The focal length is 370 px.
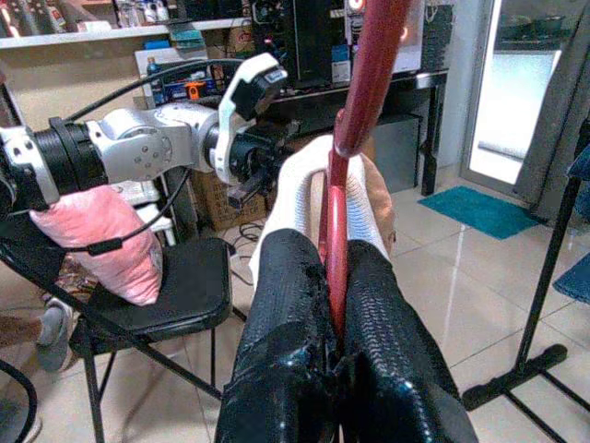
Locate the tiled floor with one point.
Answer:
[462,304]

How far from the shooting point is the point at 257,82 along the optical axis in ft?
1.092

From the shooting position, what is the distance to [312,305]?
0.215 feet

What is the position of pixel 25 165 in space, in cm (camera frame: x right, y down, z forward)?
(-23.4, -4.4, 31.7)

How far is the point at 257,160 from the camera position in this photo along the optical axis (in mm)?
369

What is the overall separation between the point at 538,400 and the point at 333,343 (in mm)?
1204

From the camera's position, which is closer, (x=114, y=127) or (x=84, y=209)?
(x=114, y=127)

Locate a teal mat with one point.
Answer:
(480,210)

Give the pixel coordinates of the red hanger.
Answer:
(363,111)

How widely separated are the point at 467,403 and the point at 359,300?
3.648 feet

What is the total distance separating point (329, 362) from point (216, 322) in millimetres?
910

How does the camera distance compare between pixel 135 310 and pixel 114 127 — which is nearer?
pixel 114 127

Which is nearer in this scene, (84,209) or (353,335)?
(353,335)

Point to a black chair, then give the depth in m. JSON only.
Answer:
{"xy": [171, 294], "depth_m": 0.956}

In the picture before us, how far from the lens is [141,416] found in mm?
1041

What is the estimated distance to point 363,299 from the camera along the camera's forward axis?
0.226 ft

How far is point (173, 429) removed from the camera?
1.003 meters

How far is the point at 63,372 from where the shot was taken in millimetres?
1212

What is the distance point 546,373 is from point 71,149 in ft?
4.046

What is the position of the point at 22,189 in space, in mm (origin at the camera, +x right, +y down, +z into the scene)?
(-241, -23, 323)

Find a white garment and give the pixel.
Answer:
(300, 197)

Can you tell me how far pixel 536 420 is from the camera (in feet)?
3.060
